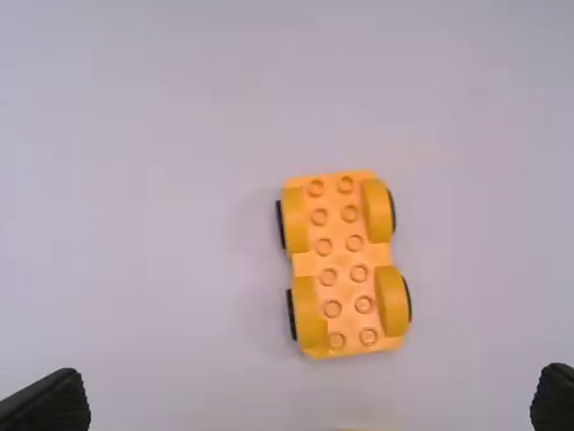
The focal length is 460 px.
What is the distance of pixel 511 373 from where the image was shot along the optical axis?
24.1 centimetres

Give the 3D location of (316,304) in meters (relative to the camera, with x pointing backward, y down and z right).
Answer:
(-0.222, 0.043, 0.014)

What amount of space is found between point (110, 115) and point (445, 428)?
26.1 centimetres

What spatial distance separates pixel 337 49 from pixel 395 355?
0.621 feet

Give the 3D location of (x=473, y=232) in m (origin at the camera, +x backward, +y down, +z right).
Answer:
(-0.261, 0.010, 0.108)

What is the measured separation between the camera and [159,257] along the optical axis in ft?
0.860

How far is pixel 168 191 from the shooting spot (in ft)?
0.892

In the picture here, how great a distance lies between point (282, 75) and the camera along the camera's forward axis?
0.950ft

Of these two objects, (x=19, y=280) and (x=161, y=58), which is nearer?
(x=19, y=280)

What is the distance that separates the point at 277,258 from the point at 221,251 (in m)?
0.032

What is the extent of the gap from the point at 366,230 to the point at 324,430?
0.349 ft

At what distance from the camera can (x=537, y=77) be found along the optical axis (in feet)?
0.937

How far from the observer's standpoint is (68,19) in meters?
0.303

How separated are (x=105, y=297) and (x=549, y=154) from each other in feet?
0.893

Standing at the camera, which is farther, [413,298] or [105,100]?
[105,100]

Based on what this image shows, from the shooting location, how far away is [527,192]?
26.7 centimetres

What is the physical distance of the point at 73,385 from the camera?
9.2 centimetres

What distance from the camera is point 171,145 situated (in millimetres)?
279

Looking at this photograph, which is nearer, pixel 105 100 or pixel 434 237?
pixel 434 237

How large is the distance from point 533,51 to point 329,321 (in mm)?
219

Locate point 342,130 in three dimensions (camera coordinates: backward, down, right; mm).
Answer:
(-279, -51, 34)
